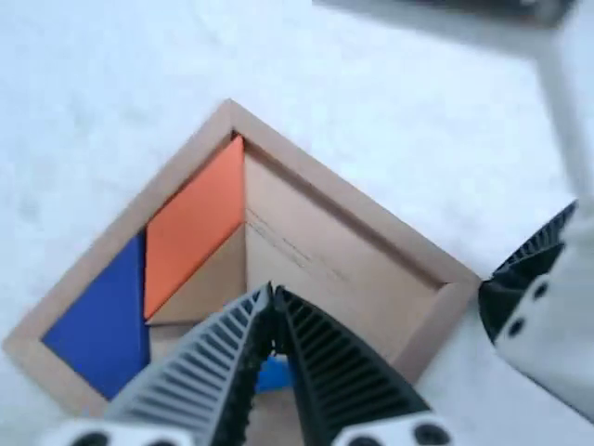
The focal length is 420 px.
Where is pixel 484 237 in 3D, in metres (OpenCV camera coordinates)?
(0.073, 0.005, 0.163)

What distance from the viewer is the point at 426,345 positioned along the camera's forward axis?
0.502ft

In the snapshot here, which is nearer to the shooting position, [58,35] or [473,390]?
[473,390]

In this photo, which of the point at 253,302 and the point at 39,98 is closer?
the point at 253,302

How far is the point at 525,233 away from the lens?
6.42 inches

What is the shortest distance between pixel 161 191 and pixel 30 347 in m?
0.08

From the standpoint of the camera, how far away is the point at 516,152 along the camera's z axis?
0.17 meters

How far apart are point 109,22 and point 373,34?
114 mm

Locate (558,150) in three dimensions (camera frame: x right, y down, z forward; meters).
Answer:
(0.104, -0.030, 0.168)

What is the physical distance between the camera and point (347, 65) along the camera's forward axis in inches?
6.94

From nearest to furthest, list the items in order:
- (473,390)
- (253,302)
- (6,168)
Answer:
1. (253,302)
2. (473,390)
3. (6,168)

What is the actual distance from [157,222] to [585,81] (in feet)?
0.60

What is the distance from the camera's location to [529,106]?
0.17m

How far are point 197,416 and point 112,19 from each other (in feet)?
0.57

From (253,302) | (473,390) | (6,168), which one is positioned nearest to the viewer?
(253,302)

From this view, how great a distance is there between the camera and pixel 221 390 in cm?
8.7

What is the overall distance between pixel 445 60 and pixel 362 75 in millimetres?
35

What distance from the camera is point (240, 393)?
0.299ft

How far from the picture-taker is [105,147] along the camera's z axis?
0.17 metres

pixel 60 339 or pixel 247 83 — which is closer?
pixel 60 339

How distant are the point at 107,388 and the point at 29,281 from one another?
54 mm

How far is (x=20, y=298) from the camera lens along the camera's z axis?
163mm

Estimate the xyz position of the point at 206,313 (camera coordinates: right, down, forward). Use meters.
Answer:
(-0.033, 0.033, 0.155)
